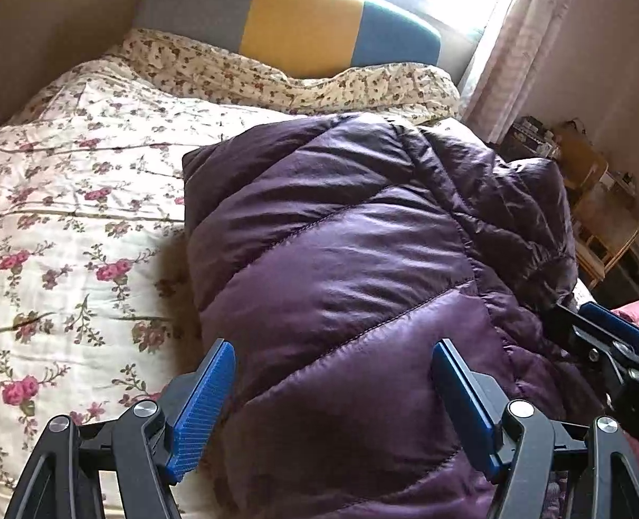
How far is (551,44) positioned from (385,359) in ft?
5.694

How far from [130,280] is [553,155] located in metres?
2.001

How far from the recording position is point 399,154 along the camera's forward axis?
0.188 metres

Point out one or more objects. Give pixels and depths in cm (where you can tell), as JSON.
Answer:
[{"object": "striped headboard", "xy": [291, 19], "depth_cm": 79.9}, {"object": "floral quilt", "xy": [44, 237]}]

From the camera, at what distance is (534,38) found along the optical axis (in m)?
0.974

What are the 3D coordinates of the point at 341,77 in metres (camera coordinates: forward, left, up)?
(0.912, -0.064, 0.572)

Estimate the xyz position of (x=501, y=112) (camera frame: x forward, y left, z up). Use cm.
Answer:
(120.6, -81.5, 67.3)

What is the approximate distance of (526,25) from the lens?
36.69 inches

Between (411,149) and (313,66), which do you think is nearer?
(411,149)

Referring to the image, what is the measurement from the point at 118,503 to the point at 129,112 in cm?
62.4

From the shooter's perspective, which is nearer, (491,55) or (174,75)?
(174,75)

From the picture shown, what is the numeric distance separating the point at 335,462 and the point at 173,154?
1.194ft

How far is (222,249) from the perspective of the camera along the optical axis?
169 millimetres

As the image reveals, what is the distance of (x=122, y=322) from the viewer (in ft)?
0.614

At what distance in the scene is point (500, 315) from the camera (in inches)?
5.48

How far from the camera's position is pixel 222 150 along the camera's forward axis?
22.1 centimetres

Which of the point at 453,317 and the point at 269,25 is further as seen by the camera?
the point at 269,25

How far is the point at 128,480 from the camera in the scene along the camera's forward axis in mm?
48
